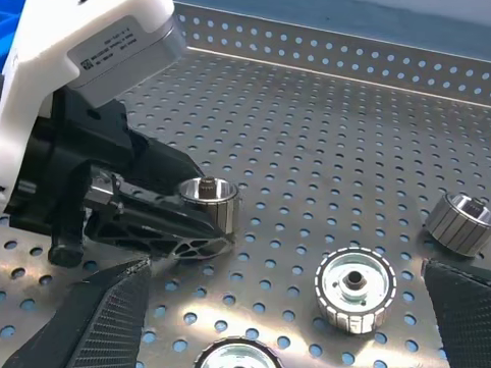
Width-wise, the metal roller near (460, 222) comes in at 36 mm.
